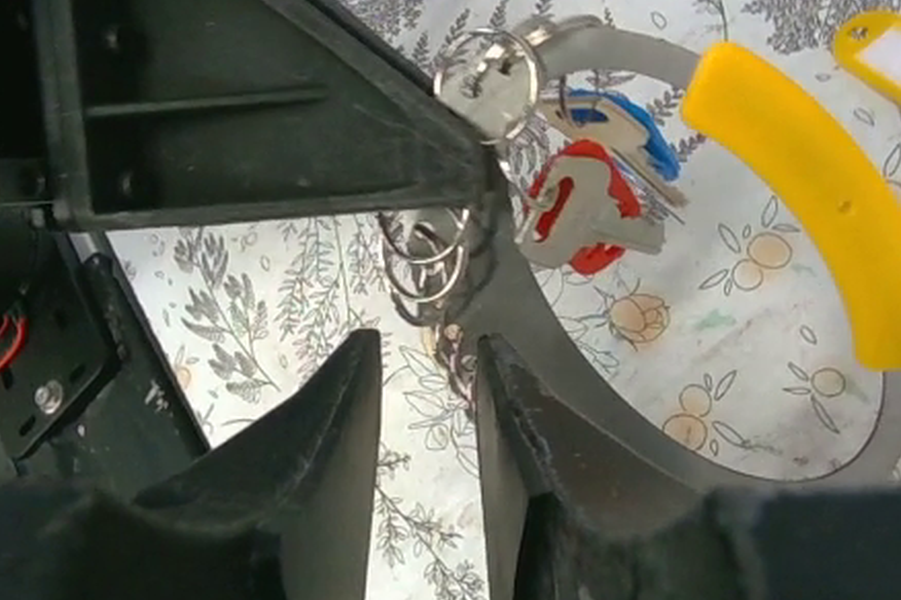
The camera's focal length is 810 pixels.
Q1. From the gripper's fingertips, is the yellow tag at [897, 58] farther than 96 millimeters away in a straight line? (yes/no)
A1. Yes

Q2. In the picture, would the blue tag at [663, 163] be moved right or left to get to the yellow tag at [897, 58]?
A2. right

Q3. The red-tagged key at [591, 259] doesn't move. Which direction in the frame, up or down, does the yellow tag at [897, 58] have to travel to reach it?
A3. down

